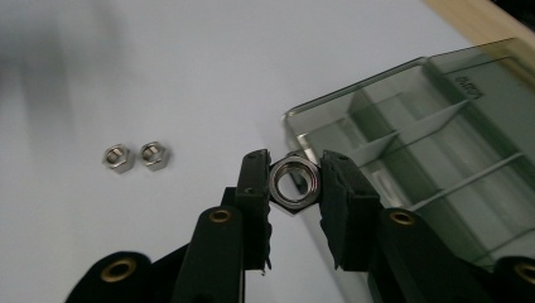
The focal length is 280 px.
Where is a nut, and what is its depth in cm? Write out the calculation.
Pixel: (117, 160)
Endpoints: (108, 149), (128, 169)
Apparent span = √((128 - 108)² + (169 - 149)²) = 28 px
Actual span ≈ 2.4 cm
Depth = focal length · actual span / apparent span = 280 · 2.4 / 28 = 24.0 cm
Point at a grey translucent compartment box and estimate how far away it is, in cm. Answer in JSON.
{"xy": [432, 123], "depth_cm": 20.9}
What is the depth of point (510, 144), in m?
0.190
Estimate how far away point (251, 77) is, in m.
0.269
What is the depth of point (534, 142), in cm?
22.4
